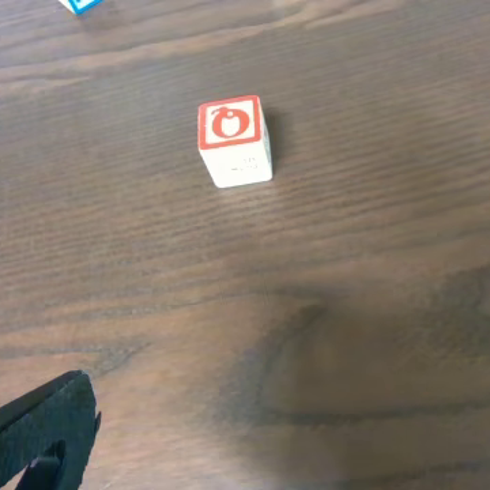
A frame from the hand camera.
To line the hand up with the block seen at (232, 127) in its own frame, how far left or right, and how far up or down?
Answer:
left: 0.034 m, up: 0.035 m
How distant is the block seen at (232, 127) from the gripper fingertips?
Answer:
about 0.146 m
